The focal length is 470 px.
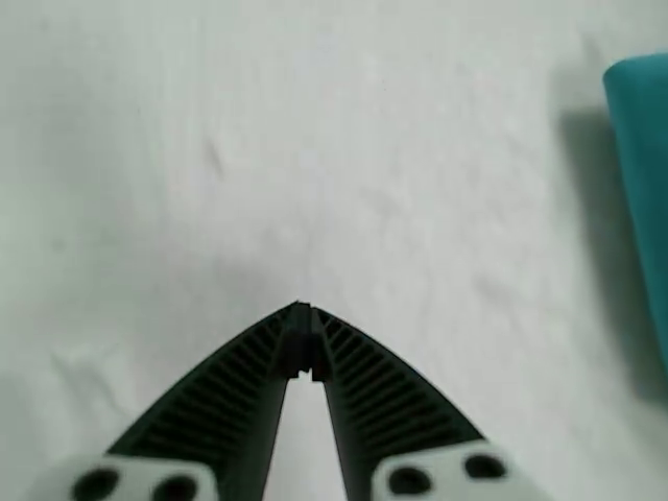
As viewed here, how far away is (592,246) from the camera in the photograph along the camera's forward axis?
149mm

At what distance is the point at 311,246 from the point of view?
0.162 metres

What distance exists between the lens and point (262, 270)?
16.4 cm

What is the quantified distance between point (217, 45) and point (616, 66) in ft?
0.432

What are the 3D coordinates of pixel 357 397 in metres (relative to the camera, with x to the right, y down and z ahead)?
(0.005, 0.030, 0.095)

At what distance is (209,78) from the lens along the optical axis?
0.172 m

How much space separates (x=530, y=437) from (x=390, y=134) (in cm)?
10.8

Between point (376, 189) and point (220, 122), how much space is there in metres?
0.061

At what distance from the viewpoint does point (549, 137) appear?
0.153 m

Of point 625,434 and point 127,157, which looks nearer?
point 625,434

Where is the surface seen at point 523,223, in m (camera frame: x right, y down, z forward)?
(0.061, -0.009, 0.153)

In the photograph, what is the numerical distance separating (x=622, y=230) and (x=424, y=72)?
0.081 metres

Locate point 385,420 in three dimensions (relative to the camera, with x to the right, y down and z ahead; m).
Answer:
(0.010, 0.032, 0.089)

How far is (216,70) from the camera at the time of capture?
0.172 m

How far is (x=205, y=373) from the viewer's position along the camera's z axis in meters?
0.101

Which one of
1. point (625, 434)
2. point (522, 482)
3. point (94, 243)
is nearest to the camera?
point (522, 482)

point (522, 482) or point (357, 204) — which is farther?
point (357, 204)

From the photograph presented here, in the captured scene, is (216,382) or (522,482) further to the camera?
(216,382)

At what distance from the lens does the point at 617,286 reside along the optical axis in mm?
147

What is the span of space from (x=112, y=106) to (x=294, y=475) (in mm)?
147

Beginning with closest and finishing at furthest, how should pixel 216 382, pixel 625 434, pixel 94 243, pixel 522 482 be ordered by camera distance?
1. pixel 522 482
2. pixel 216 382
3. pixel 625 434
4. pixel 94 243

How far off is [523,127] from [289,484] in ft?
0.462

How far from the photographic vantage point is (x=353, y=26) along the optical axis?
16.5 cm
